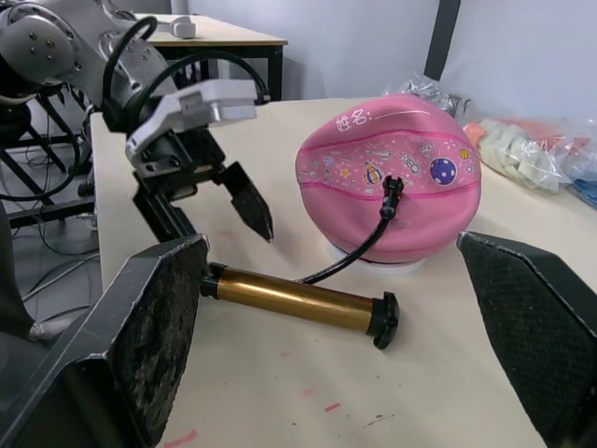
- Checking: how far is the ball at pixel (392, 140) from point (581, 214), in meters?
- 0.353 meters.
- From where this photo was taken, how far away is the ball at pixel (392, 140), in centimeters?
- 35.4 centimeters.
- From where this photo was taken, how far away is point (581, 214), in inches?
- 20.2 inches.
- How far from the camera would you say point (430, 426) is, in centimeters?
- 23.7 centimeters.
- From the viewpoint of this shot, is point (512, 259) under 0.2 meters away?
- Yep.
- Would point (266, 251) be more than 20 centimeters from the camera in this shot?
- Yep.
